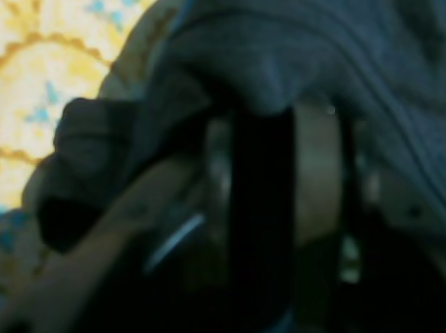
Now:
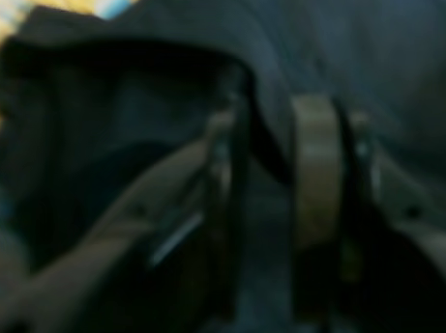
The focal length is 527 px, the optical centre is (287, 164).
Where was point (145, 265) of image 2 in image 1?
on the gripper
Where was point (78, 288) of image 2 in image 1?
on the gripper
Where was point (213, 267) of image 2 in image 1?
on the gripper
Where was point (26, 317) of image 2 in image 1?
on the gripper
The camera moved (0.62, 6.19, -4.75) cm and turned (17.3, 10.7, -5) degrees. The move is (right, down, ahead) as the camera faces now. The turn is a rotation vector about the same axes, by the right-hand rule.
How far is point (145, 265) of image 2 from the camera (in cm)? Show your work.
Same point in image 1: it moves with the camera, so can't triangulate
Depth ≈ 7.9 cm
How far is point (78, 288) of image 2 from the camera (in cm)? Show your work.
Same point in image 1: it moves with the camera, so can't triangulate
Depth ≈ 7.0 cm
